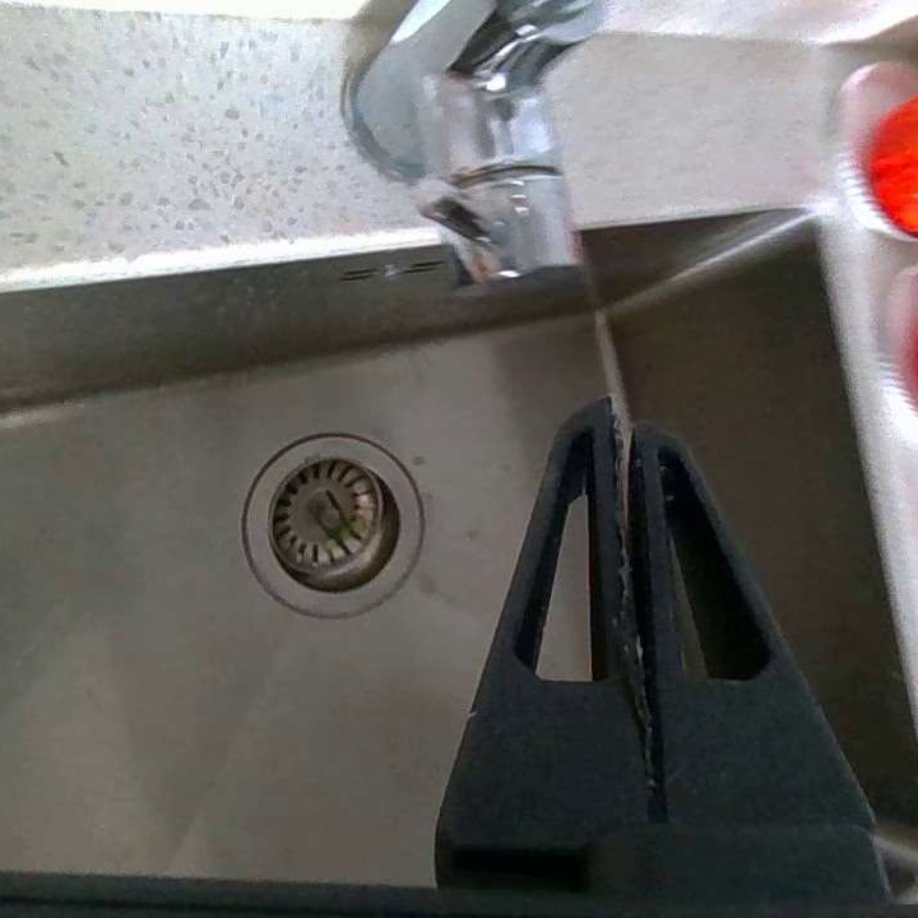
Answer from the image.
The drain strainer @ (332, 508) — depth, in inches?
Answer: about 21.1in
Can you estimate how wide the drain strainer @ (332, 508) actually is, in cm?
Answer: about 11.5cm
